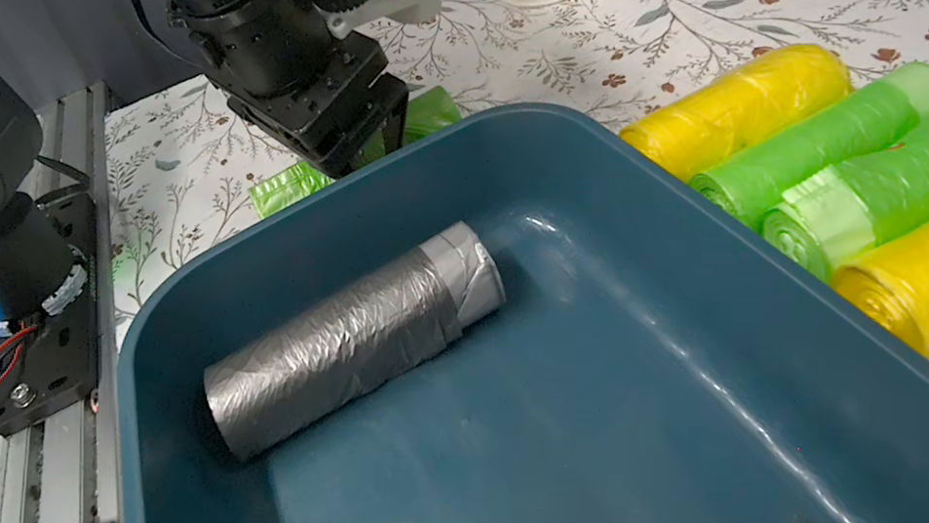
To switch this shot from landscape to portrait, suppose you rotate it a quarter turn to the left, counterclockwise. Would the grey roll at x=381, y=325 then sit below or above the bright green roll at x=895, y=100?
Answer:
below
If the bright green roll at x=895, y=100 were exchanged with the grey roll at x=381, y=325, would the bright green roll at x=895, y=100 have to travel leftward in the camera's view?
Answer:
yes
